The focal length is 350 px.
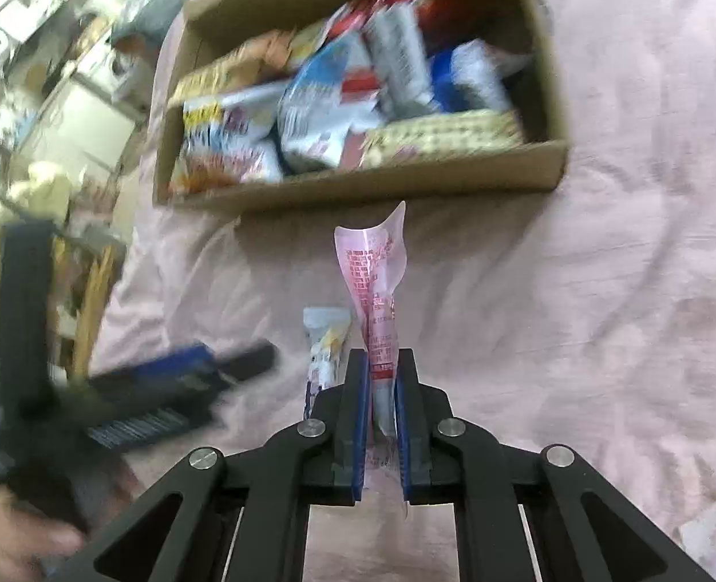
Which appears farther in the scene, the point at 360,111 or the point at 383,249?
the point at 360,111

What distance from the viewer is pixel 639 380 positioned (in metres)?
0.13

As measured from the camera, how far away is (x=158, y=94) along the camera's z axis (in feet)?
1.46

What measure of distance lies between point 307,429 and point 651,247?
0.640 feet

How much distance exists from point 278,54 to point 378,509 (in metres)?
0.30

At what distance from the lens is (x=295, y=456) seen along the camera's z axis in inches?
2.82

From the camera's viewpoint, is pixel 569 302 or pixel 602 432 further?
pixel 569 302

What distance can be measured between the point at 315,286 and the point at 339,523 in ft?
0.53

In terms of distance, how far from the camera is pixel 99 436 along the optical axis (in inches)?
3.66

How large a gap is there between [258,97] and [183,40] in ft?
0.42

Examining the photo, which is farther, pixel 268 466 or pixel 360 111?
pixel 360 111

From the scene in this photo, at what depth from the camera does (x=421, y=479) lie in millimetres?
67

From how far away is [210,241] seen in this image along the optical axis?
1.062ft

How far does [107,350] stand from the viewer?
1.141 ft

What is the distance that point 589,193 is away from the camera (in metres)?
0.17

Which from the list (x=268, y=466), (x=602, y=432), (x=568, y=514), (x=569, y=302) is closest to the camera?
(x=568, y=514)

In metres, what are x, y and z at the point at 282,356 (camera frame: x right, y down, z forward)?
(-0.053, 0.046, 0.243)

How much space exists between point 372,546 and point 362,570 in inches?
0.87

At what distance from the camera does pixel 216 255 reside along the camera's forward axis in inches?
12.27

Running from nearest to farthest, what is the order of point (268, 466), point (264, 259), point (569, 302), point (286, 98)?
point (268, 466), point (569, 302), point (286, 98), point (264, 259)

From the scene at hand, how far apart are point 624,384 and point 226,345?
276 millimetres

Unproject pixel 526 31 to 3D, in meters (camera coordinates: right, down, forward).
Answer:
(0.125, -0.195, 0.190)

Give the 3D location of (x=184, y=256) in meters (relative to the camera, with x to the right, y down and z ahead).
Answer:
(-0.180, -0.033, 0.334)
